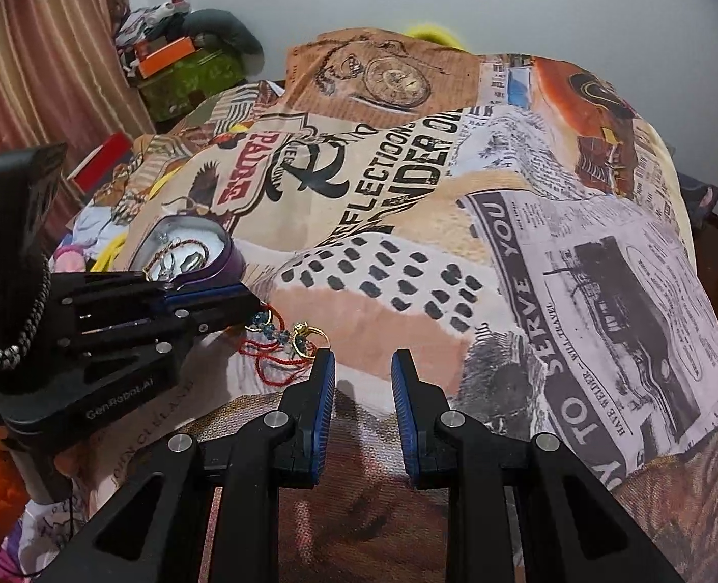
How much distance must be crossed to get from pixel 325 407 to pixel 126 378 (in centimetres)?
7.3

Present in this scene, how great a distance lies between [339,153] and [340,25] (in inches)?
52.68

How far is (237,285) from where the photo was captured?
0.573 feet

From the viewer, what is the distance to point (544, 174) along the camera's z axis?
0.849 ft

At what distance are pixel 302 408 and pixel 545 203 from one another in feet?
0.781

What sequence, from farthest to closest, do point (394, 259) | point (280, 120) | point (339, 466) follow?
1. point (280, 120)
2. point (394, 259)
3. point (339, 466)

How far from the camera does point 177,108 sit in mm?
1230

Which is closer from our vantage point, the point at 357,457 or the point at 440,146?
the point at 357,457

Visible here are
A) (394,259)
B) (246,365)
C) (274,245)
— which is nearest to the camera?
(246,365)

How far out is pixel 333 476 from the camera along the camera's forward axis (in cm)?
11.8

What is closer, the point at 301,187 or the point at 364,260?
the point at 364,260

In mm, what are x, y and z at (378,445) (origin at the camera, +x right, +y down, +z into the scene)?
(9, 68, 127)

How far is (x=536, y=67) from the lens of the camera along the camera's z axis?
48.1 centimetres

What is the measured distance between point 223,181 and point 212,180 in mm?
14

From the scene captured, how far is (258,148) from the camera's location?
33.9cm

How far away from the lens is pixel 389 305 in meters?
0.170

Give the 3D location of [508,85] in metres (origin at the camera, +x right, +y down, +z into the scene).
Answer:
(0.319, -0.437, 0.509)

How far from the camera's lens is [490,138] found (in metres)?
0.286

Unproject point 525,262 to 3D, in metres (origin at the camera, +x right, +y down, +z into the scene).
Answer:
(0.111, -0.019, 0.188)

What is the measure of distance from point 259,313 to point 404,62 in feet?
1.955

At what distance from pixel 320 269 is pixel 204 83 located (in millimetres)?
1622

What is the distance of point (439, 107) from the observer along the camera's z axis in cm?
48.4

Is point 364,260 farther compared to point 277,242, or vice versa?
point 277,242
